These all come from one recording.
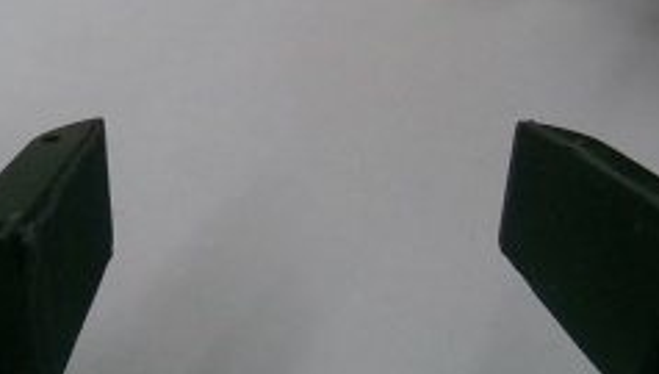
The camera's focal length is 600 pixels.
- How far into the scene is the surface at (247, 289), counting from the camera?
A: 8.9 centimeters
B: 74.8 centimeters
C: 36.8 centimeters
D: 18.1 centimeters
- D
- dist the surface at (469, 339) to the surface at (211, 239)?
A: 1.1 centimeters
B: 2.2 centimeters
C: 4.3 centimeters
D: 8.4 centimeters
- D
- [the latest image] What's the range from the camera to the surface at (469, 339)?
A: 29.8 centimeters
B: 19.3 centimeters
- B
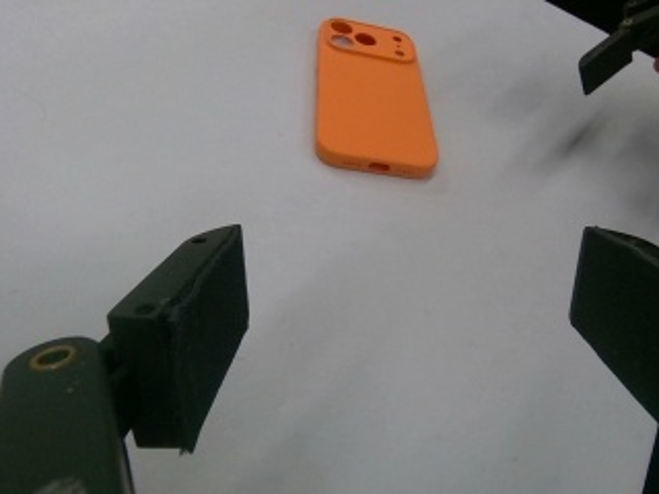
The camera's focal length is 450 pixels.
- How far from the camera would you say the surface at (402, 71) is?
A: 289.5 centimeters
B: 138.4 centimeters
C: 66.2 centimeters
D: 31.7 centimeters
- D
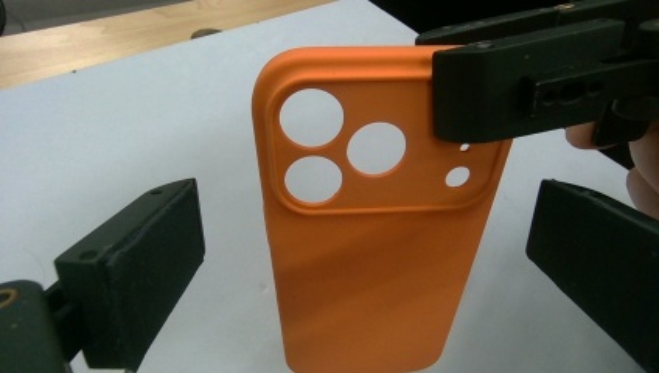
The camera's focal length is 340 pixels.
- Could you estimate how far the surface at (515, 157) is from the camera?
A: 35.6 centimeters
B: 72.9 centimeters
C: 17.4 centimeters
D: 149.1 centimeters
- A
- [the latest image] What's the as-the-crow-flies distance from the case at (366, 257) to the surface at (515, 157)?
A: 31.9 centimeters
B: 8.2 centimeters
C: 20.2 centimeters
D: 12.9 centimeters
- A
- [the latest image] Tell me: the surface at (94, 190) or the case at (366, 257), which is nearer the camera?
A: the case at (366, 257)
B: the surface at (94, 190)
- A
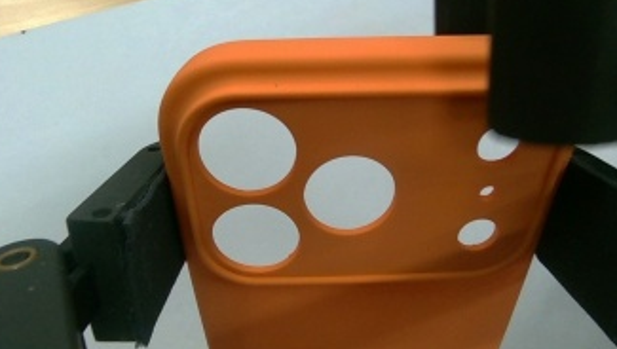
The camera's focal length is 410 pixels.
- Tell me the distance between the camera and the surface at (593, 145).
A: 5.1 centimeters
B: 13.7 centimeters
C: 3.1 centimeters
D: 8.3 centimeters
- A
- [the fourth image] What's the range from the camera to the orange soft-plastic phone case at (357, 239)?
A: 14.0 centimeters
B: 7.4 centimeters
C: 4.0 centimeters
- B
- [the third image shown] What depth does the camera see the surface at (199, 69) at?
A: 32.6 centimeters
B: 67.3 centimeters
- A
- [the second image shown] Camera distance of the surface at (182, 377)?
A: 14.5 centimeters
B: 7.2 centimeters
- B
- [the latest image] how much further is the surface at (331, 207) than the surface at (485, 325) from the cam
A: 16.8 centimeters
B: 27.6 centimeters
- A
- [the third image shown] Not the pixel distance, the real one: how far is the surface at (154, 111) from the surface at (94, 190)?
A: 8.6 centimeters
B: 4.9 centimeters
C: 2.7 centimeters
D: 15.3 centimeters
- A
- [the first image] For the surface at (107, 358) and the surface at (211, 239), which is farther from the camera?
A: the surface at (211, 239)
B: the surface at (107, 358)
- A
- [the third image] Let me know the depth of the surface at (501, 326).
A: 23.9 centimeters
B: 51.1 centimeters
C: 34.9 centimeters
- A
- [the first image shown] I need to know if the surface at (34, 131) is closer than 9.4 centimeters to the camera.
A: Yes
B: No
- B
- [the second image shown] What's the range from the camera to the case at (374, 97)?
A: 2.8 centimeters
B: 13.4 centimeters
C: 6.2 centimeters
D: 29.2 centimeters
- D
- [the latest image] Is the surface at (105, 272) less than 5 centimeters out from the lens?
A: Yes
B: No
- B
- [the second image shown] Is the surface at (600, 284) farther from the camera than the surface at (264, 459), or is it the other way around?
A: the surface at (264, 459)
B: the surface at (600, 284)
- A
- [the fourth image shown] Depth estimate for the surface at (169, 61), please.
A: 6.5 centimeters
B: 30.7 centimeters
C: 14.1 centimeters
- B
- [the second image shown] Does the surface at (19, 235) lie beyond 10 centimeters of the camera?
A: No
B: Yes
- B
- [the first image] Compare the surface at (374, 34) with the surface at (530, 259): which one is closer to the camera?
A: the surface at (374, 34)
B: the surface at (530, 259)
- B
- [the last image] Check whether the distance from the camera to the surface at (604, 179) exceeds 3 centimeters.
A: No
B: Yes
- B
